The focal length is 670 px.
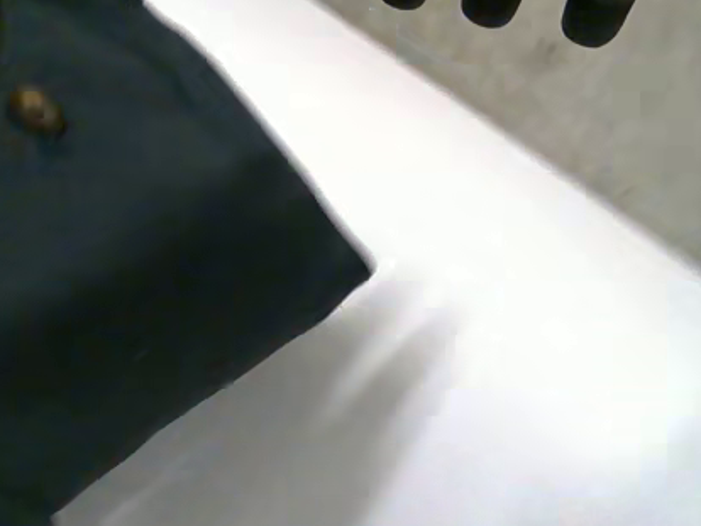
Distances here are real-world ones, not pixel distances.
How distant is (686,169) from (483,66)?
7.18 inches

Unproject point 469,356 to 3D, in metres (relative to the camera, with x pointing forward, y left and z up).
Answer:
(0.317, -0.054, -0.043)

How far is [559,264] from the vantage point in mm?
442

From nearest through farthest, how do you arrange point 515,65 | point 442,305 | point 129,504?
1. point 129,504
2. point 442,305
3. point 515,65

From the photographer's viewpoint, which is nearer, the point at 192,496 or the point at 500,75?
the point at 192,496

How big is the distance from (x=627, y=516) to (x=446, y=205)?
0.206 metres

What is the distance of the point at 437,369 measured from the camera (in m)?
0.297

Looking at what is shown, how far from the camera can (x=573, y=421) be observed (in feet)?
1.041

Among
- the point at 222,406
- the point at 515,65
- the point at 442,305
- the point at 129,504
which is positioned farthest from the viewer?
the point at 515,65

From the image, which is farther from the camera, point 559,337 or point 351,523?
point 559,337

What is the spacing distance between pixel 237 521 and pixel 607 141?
478 mm

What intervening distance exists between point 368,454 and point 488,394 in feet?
0.266

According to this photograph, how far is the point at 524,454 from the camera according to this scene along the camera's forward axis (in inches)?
11.17

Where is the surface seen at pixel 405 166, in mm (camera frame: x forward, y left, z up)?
(442, -35, 63)

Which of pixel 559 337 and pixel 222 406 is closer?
pixel 222 406

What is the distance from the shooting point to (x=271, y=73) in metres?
0.449

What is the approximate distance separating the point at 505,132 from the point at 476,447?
15.31 inches

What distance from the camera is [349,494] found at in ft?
0.735

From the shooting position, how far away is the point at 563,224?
0.502 m

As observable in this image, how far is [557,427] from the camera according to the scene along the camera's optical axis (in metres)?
0.308

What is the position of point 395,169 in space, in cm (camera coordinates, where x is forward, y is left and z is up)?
(42.9, -2.8, 5.9)

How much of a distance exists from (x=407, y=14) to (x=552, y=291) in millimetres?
321

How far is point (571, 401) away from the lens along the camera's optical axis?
1.079ft
